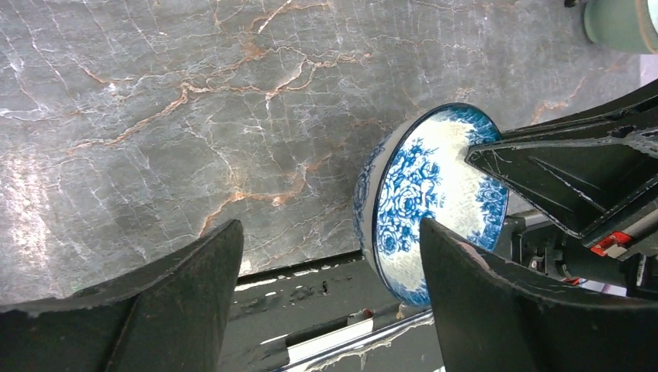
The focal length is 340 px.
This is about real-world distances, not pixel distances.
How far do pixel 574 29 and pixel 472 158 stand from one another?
330 mm

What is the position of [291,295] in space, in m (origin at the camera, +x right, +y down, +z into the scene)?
(-0.028, 0.071, 0.218)

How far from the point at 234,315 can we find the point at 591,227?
0.211 meters

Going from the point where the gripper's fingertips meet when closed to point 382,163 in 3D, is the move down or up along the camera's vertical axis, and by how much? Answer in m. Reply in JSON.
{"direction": "up", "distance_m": 0.030}

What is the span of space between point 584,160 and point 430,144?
0.085 metres

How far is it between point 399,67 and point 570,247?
0.283m

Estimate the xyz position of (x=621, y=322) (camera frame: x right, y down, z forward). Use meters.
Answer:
(0.039, 0.018, 0.045)

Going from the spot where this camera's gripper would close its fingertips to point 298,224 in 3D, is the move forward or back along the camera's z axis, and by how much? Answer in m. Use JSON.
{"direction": "forward", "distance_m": 0.071}

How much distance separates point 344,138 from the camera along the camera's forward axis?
237 millimetres

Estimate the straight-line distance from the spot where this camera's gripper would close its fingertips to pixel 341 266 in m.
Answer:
0.097

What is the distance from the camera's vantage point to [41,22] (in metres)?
0.151

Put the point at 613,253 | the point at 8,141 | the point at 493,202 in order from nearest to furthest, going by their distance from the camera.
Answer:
the point at 8,141 < the point at 613,253 < the point at 493,202

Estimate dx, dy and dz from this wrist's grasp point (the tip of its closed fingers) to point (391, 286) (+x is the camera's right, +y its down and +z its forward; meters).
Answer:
(0.033, 0.035, 0.030)

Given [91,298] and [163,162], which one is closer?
[91,298]

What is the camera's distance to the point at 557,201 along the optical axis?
7.92 inches

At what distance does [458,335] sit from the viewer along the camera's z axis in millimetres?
102

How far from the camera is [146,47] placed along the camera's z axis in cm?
17.2

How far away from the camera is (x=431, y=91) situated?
0.919 feet

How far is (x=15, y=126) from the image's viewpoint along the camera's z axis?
147mm

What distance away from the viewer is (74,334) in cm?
5.2

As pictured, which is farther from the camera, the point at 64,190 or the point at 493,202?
the point at 493,202

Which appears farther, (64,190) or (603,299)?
(64,190)

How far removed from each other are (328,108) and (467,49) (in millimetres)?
162

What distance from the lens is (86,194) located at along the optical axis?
0.161 m

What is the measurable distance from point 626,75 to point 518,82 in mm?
287

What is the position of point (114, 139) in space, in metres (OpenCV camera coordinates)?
(-0.110, -0.024, 0.166)

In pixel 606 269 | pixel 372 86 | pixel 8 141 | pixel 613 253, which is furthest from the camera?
pixel 606 269
